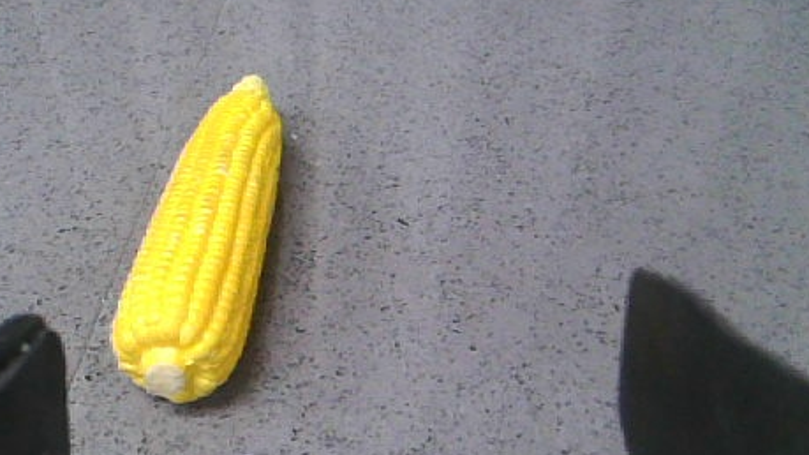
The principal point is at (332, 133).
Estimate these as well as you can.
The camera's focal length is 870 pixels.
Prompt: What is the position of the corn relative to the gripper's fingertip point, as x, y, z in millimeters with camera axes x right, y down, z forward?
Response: (-55, 32, 188)

